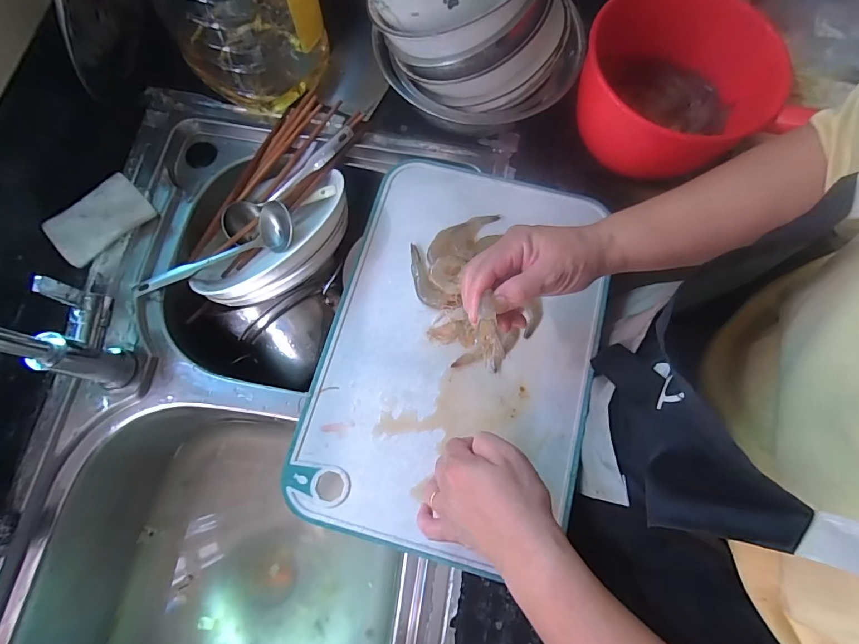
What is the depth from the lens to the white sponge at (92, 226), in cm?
47.4
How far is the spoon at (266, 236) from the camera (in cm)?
48.5
